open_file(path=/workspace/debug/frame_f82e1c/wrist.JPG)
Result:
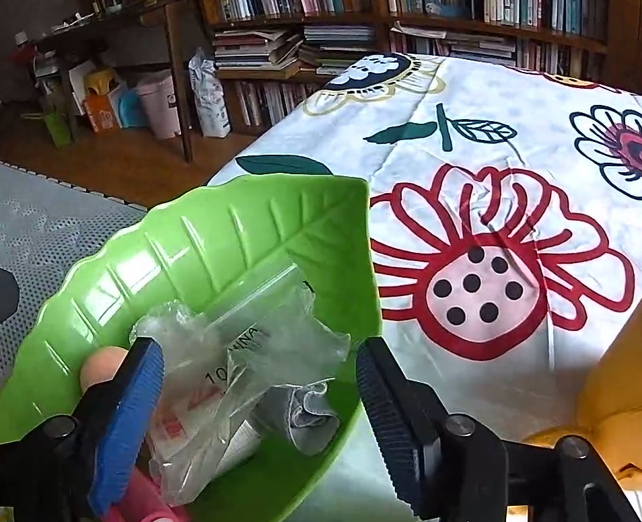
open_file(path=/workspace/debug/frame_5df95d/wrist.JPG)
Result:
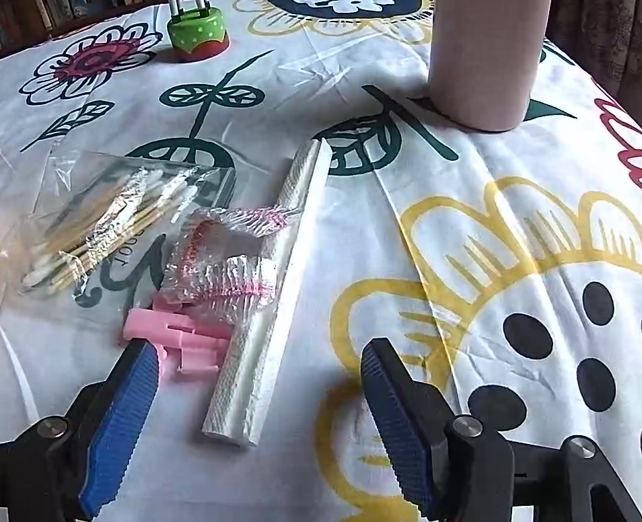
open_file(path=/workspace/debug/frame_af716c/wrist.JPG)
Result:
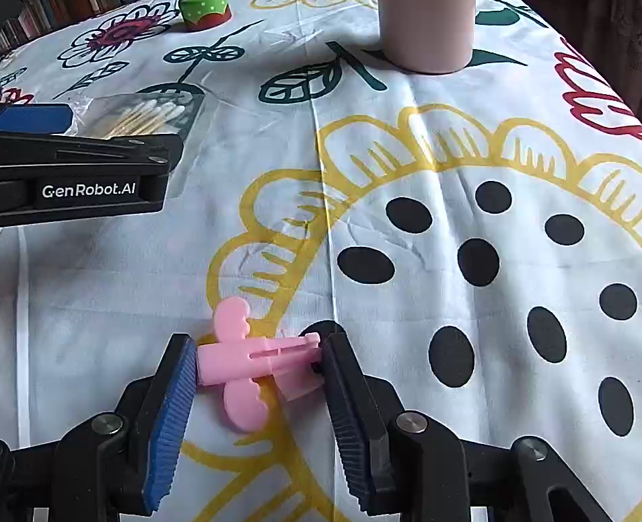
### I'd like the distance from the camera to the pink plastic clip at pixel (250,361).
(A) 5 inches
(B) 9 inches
(A) 5 inches

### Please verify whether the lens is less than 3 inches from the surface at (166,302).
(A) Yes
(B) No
(B) No

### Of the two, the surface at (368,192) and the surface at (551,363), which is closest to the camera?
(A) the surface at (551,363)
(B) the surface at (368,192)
(A) the surface at (551,363)

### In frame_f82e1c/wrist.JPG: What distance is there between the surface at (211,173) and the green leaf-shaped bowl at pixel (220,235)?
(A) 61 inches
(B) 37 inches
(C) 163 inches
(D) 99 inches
(A) 61 inches

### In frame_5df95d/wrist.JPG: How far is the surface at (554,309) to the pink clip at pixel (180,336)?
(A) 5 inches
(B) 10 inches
(A) 5 inches

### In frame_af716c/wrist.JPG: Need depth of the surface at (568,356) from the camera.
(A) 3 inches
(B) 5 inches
(B) 5 inches

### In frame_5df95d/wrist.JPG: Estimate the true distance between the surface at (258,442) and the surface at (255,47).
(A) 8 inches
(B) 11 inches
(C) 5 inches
(B) 11 inches

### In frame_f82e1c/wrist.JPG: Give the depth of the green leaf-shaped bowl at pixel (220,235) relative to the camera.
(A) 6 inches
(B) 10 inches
(B) 10 inches

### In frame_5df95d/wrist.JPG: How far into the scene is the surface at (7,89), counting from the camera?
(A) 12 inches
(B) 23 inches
(A) 12 inches

